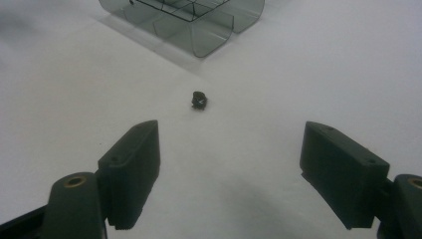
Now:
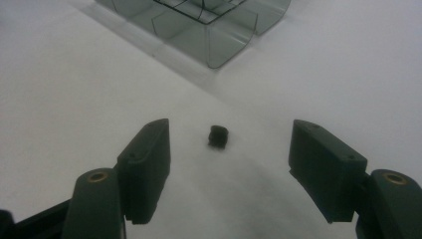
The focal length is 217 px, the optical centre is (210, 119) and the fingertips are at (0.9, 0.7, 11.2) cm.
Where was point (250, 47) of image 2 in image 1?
[230, 42]
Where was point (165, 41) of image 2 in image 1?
[164, 40]
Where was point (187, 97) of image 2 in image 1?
[179, 79]
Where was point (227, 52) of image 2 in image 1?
[210, 45]
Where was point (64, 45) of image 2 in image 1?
[85, 46]
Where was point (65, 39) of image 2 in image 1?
[86, 42]
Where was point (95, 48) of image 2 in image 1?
[109, 47]
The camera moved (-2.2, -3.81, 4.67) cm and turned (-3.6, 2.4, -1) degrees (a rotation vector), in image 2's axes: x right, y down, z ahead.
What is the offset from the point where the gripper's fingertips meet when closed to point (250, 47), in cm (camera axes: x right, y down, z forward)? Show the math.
In image 1: (230, 42)
Lens distortion: small
Without the rotation = (230, 42) rotated by (3.6, -2.4, 1) degrees = (223, 27)
Disparity in x = 223 − 250 = -27 px
Pixels from centre = 223 − 210 = 13 px
Depth = (focal length × move right − pixels from centre × move ahead) / disparity = (217 × (-2.2) − 13 × 4.67) / (-27) = (-477.4 − 60.71) / (-27) = -538.11 / (-27) = 19.9 cm
Right of the camera = (x − centre x) × depth / focal length = (250 − 210) × 19.9 / 217 = 3.7 cm
Down from the camera = (y − centre y) × depth / focal length = (47 − 119) × 19.9 / 217 = -6.6 cm
Offset = (right, down, depth) − fingertips = (3.7, -6.6, 19.9) − (0.9, 0.7, 11.2) = (2.8, -7.3, 8.7) cm
Would closing now pinch that exact spot? no
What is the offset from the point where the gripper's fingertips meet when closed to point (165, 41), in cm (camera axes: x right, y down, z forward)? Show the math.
In image 1: (164, 40)
Lens distortion: small
Without the rotation = (164, 40) rotated by (3.6, -2.4, 1) degrees = (155, 22)
Disparity in y = 22 − 41 = -19 px
Pixels from centre = 22 − 119 = -97 px
Depth = (focal length × move down − pixels from centre × move ahead) / disparity = (217 × (-3.81) − (-97) × 4.67) / (-19) = (-826.77 − (-452.99)) / (-19) = -373.78 / (-19) = 19.7 cm
Right of the camera = (x − centre x) × depth / focal length = (165 − 210) × 19.7 / 217 = -4.1 cm
Down from the camera = (y − centre y) × depth / focal length = (41 − 119) × 19.7 / 217 = -7.1 cm
Offset = (right, down, depth) − fingertips = (-4.1, -7.1, 19.7) − (0.9, 0.7, 11.2) = (-5.0, -7.8, 8.5) cm
Would closing now pinch that exact spot? no
